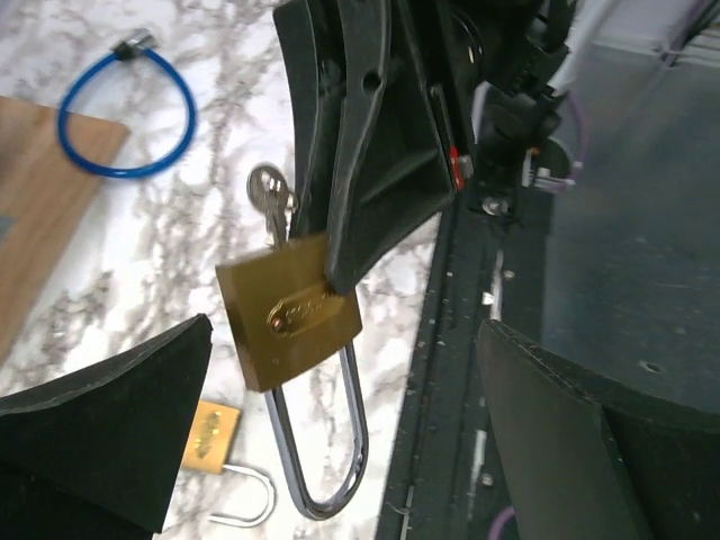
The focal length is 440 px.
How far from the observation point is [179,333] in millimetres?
127

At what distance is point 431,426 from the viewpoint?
1.598 ft

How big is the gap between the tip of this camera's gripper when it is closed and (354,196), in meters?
0.053

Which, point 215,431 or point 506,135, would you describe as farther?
point 506,135

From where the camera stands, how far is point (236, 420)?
1.527 feet

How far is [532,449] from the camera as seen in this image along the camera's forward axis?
10.3cm

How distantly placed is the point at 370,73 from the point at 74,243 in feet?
1.711

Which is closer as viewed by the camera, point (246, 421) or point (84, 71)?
point (246, 421)

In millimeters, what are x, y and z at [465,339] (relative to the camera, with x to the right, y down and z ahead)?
(122, 76, 525)

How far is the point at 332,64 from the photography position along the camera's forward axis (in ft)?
0.613

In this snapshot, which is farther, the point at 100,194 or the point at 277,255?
the point at 100,194

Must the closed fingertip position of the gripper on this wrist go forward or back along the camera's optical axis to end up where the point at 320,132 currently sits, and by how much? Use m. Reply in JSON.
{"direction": "forward", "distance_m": 0.032}

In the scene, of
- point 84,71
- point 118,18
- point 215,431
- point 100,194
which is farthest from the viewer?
point 118,18

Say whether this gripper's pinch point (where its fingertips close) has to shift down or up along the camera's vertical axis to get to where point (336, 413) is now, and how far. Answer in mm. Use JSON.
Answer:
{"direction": "down", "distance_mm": 133}

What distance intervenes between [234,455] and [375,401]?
160 millimetres

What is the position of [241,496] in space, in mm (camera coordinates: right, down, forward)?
(-125, 228, 450)

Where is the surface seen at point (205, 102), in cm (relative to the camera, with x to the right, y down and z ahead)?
(-22.8, -25.0, 63.4)

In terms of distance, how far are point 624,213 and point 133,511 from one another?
662 mm

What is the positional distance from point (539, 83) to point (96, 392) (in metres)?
0.320

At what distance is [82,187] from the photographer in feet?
1.836

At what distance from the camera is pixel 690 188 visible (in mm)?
621

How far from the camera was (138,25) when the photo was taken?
684 mm

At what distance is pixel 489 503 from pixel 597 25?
488mm

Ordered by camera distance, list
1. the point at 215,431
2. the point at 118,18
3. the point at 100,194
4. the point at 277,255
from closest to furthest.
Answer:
the point at 277,255 < the point at 215,431 < the point at 100,194 < the point at 118,18

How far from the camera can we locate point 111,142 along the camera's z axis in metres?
0.588

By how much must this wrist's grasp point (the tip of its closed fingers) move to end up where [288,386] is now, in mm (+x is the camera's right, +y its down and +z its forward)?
(-77, 106, 345)

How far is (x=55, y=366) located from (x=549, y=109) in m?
0.623
